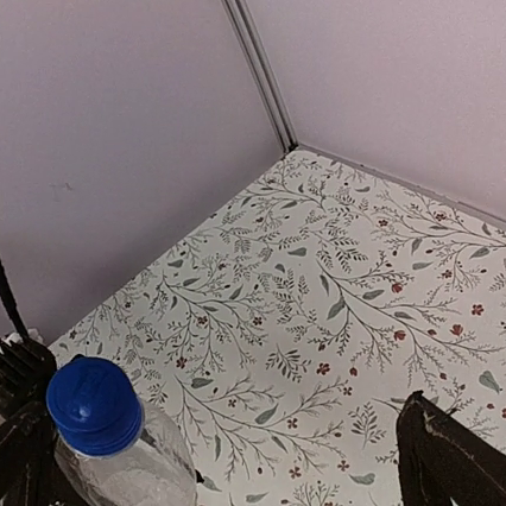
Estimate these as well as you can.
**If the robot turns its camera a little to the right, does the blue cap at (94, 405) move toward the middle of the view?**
No.

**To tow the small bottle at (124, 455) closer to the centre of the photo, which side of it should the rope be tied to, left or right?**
Right.

